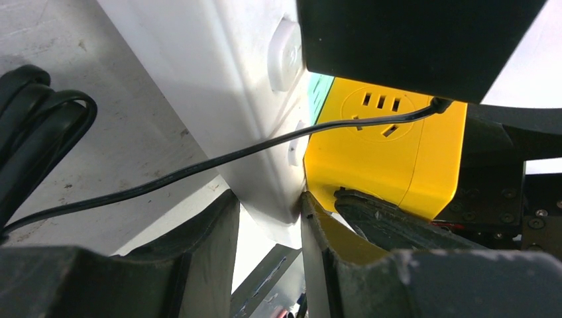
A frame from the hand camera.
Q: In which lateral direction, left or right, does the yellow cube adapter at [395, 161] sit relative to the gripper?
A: right
